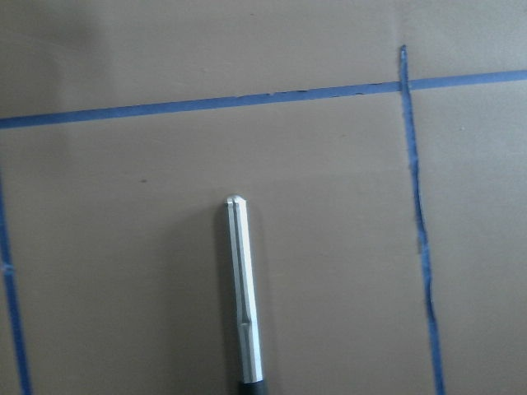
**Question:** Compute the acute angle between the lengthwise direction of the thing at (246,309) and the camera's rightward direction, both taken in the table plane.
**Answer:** 84°

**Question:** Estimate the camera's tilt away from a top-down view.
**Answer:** 3°

